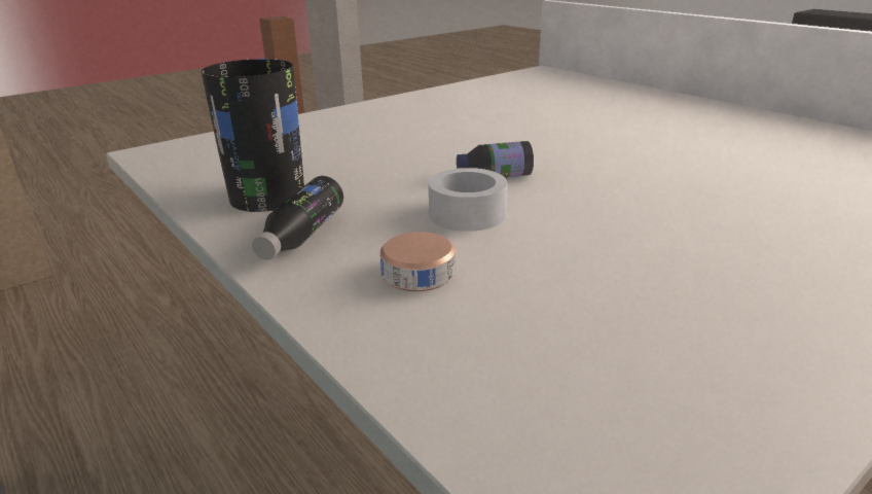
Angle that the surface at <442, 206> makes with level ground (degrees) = 90
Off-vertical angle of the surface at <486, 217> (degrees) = 0
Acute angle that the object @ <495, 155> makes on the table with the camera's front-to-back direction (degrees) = 79
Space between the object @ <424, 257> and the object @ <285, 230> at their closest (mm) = 108
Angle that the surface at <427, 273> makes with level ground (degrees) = 89
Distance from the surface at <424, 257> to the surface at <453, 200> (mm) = 144
